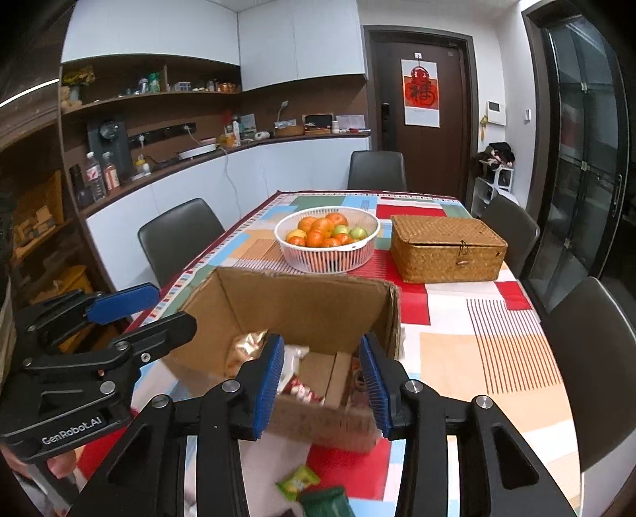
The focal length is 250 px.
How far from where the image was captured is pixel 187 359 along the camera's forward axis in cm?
25.0

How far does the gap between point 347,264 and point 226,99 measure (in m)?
2.204

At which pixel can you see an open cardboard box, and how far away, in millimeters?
(313, 302), 293 millimeters

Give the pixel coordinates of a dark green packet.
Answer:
[326,503]

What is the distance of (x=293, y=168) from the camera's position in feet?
6.230

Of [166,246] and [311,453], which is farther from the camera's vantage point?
[166,246]

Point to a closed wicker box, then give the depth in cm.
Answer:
(446, 247), 43.7 cm

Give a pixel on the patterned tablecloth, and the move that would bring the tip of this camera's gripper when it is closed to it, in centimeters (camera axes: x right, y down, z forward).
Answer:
[477, 338], offset (26.5, 7.3, 21.9)

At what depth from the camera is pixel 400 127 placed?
6.202ft

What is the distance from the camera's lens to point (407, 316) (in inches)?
16.35

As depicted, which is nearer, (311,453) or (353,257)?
(311,453)

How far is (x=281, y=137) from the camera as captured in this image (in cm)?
183.4

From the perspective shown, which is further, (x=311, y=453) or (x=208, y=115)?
(x=208, y=115)

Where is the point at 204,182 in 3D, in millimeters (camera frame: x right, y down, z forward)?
(-697, -544, 1269)

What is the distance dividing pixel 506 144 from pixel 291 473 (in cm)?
241.2

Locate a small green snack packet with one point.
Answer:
[298,481]

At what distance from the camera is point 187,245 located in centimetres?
85.8

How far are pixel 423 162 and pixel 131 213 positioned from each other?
231.4 cm

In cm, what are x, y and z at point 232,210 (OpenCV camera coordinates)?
(-61.7, -44.4, 158.4)

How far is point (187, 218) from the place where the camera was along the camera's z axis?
2.858ft

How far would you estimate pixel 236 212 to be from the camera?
5.335 feet

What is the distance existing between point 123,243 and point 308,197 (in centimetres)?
86.6
